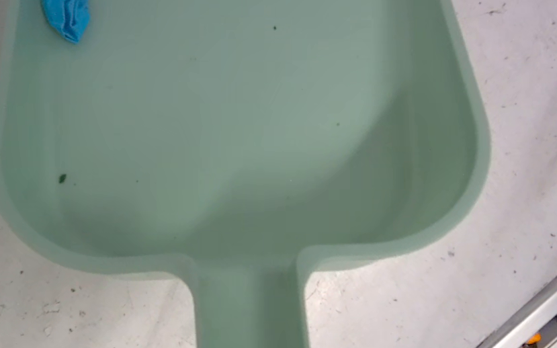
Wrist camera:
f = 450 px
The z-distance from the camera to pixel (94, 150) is 162 millimetres.
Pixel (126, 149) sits 164 millimetres from the camera.
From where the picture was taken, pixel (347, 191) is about 170 millimetres away.
